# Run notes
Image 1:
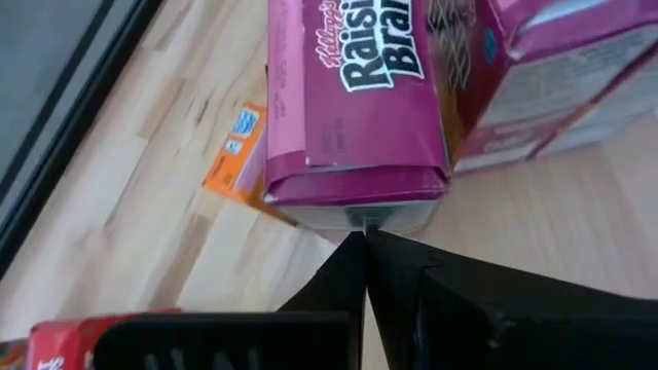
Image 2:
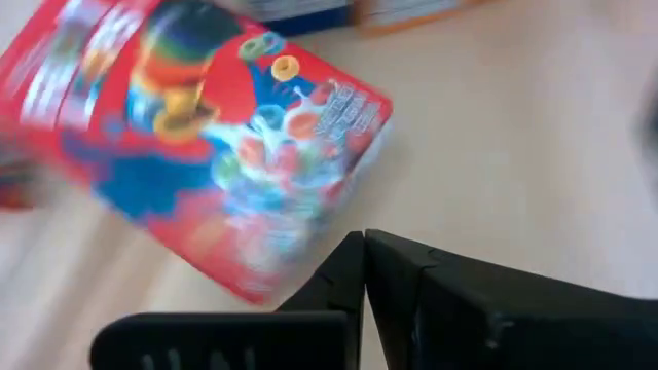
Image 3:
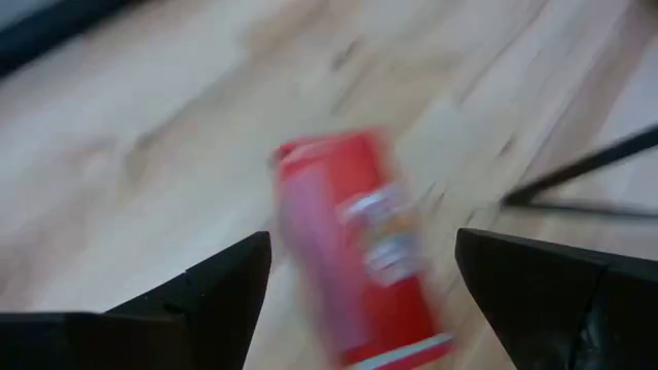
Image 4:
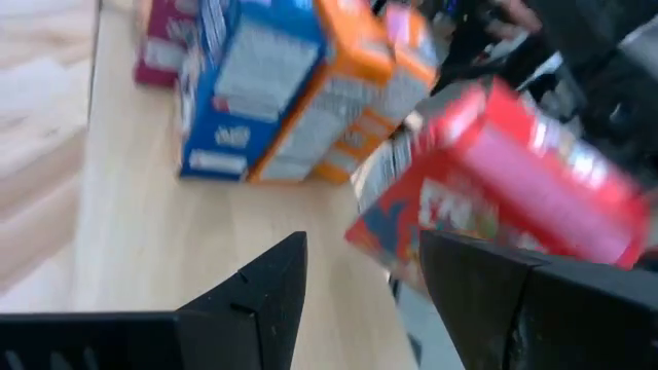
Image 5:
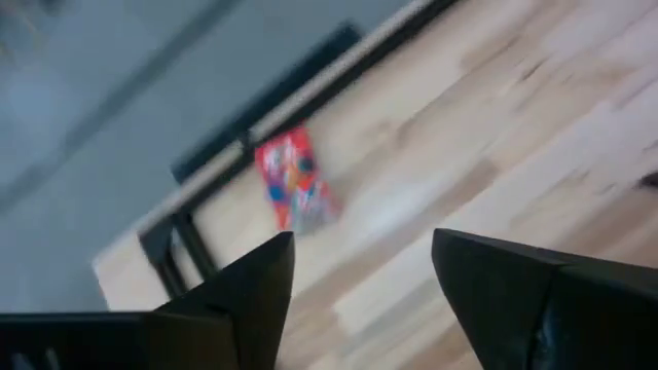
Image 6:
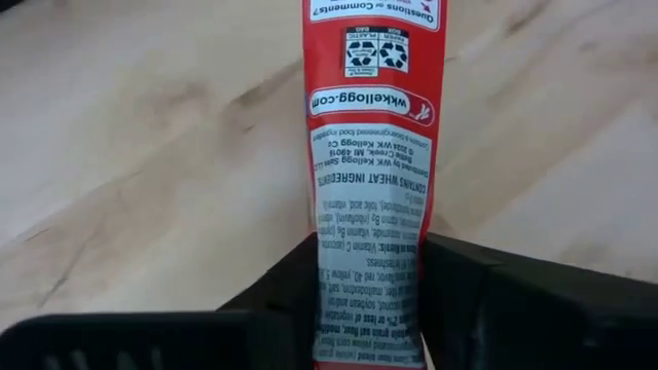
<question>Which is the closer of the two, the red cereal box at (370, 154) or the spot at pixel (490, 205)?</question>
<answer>The red cereal box at (370, 154), by the look of it.</answer>
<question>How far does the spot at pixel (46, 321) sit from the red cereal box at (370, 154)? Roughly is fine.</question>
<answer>That's roughly 7 cm.</answer>
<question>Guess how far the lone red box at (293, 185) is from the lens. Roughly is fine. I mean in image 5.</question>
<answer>Around 43 cm.</answer>
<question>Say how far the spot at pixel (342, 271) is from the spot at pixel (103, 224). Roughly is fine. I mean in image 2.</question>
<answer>Estimated: 29 cm.</answer>
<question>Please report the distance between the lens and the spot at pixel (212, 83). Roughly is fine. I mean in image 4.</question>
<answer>Close to 16 cm.</answer>
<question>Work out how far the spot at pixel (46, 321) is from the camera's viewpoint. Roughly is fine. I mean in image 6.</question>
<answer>It's roughly 4 cm from the lens.</answer>
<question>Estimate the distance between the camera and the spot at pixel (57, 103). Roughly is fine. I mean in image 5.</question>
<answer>It's 195 cm away.</answer>
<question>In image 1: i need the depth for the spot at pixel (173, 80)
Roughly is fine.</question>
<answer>The camera is 43 cm from the spot at pixel (173, 80).</answer>
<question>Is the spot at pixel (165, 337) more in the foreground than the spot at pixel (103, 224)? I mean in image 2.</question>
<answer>yep</answer>
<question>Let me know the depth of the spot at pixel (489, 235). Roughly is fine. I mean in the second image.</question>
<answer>About 27 cm from the camera.</answer>
